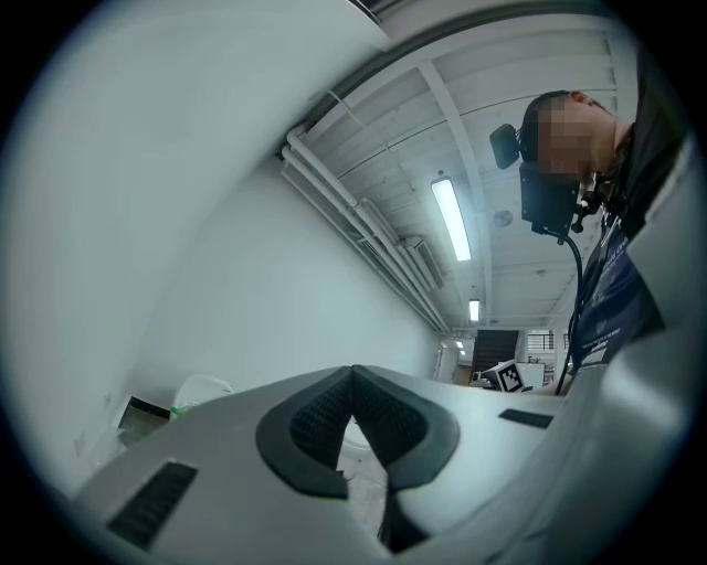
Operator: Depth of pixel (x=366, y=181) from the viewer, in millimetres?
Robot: Approximately 2161mm.
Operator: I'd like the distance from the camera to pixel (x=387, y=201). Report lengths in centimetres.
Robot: Approximately 236.9cm.
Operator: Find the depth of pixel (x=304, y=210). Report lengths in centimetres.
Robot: Approximately 215.0cm.
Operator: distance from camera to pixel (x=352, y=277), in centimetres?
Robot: Approximately 277.6cm.
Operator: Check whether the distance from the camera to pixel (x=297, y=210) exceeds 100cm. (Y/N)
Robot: Y.
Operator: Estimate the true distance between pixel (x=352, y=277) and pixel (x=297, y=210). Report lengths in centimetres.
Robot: Approximately 135.4cm.
